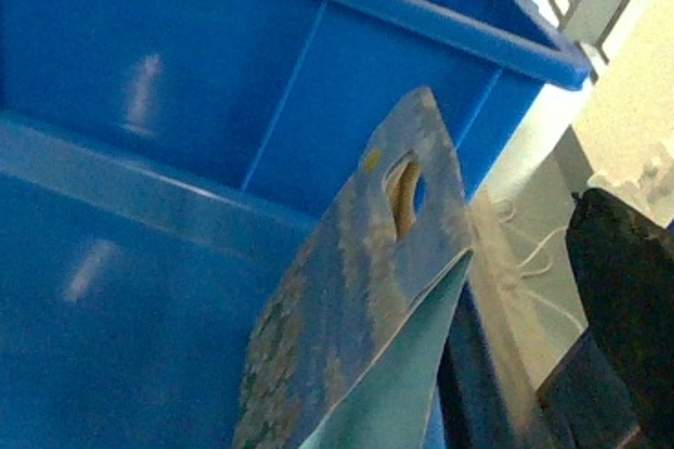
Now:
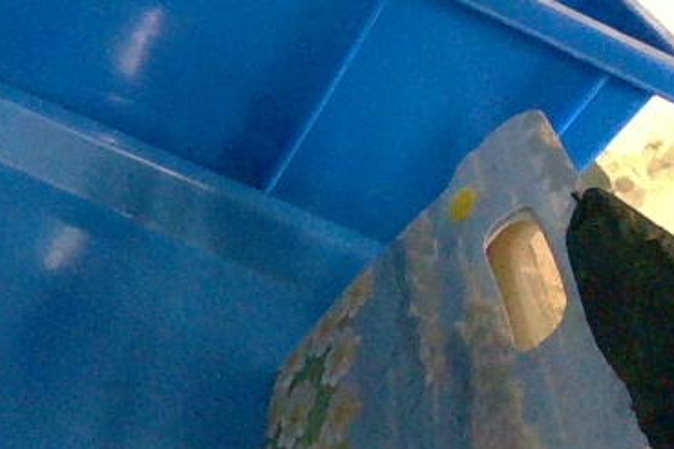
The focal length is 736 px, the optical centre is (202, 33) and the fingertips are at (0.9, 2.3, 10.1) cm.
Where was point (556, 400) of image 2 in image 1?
[412, 262]
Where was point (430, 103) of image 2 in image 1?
[366, 105]
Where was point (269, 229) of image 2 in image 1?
[245, 218]
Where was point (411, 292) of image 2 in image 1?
[340, 233]
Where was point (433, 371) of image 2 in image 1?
[350, 278]
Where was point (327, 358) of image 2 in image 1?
[285, 299]
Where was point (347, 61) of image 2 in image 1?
[294, 74]
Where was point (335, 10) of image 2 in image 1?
[283, 33]
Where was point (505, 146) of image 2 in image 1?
[399, 114]
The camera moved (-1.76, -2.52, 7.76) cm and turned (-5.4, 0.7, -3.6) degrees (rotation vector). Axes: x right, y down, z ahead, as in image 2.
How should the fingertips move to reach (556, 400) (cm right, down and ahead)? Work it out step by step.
Same point in image 1: (412, 262)
Lens distortion: small
With the camera's turn undone = (412, 262) rotated by (5.4, -0.7, 3.6) degrees = (385, 199)
Shift in y = 199 - 400 = -201 px
Pixels from centre = 199 - 33 = 166 px
Depth = (focal length * move down - pixels from centre * move ahead) / shift = (736 * (-2.52) - 166 * 7.76) / (-201) = (-1854.72 - 1288.16) / (-201) = -3142.88 / (-201) = 15.6 cm
Right of the camera = (x - centre x) * depth / focal length = (556 - 202) * 15.6 / 736 = 7.5 cm
Down from the camera = (y - centre y) * depth / focal length = (400 - 33) * 15.6 / 736 = 7.8 cm
From the fingertips = (right, down, depth) - fingertips = (7.5, 7.8, 15.6) - (0.9, 2.3, 10.1) = (6.6, 5.5, 5.5) cm
Would closing now pinch that exact spot? no
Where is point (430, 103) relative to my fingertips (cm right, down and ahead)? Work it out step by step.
Same point in image 1: (366, 105)
Lens distortion: small
With the camera's turn undone = (366, 105) rotated by (5.4, -0.7, 3.6) degrees = (353, 45)
Shift in x = 353 - 430 = -77 px
Pixels from centre = 353 - 202 = 151 px
Depth = (focal length * move right - pixels from centre * move ahead) / shift = (736 * (-1.76) - 151 * 7.76) / (-77) = (-1295.36 - 1171.76) / (-77) = -2467.12 / (-77) = 32.0 cm
Right of the camera = (x - centre x) * depth / focal length = (430 - 202) * 32.0 / 736 = 9.9 cm
Down from the camera = (y - centre y) * depth / focal length = (103 - 33) * 32.0 / 736 = 3.0 cm
From the fingertips = (right, down, depth) - fingertips = (9.9, 3.0, 32.0) - (0.9, 2.3, 10.1) = (9.0, 0.7, 21.9) cm
Would closing now pinch that exact spot? no
